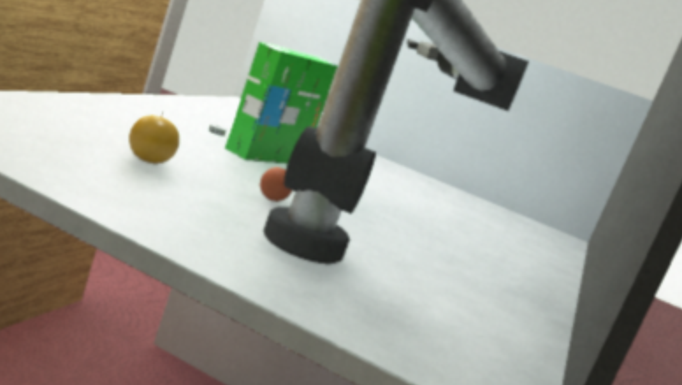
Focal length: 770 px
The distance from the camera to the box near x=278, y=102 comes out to 1.42 m.
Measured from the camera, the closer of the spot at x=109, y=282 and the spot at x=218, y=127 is the spot at x=218, y=127.
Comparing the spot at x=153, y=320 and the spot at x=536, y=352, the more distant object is the spot at x=153, y=320.
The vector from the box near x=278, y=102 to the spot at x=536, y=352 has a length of 0.68 m.
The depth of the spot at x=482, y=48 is 1.14 m.
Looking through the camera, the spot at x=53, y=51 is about 1.80 m away.
